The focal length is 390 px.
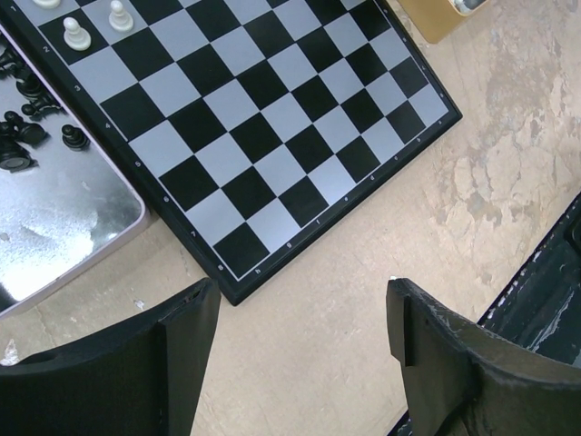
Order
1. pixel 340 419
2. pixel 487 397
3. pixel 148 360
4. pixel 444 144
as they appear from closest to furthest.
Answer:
pixel 487 397 → pixel 148 360 → pixel 340 419 → pixel 444 144

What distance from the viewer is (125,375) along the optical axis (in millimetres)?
81

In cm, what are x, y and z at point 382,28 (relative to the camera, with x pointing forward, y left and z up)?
(35.7, -8.7, 17.7)

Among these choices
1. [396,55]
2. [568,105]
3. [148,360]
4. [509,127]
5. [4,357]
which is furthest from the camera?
[568,105]

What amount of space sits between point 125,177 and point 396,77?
0.25 m

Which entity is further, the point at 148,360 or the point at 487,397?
the point at 148,360

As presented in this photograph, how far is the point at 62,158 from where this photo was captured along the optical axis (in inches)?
11.46

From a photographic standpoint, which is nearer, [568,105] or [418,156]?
[418,156]

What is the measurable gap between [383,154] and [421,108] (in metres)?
0.06

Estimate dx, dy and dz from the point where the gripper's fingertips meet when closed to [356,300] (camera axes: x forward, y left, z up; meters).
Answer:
(0.192, -0.052, -0.046)

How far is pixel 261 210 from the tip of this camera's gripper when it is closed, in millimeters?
168

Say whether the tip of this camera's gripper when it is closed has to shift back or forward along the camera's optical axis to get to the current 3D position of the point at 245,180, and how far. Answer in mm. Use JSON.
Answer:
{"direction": "forward", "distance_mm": 161}

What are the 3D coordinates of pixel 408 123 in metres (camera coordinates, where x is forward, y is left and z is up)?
(0.354, -0.111, 0.088)

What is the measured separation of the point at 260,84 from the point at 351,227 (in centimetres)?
14.3

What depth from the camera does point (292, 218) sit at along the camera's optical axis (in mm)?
315

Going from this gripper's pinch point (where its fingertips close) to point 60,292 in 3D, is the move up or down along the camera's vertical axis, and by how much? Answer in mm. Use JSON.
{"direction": "down", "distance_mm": 25}

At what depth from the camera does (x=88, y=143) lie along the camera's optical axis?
295mm

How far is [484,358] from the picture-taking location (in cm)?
7.2

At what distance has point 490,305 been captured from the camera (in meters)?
0.38

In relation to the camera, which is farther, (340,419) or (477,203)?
(477,203)

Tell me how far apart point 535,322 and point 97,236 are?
414 mm

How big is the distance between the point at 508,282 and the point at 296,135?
0.27 metres

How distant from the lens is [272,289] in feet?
1.06

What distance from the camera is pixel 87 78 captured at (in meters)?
0.29

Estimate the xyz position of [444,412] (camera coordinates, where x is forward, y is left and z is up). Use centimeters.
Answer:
(8.5, -3.5, -4.4)

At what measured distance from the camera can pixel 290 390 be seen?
1.040 feet

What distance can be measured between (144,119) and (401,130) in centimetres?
21.5
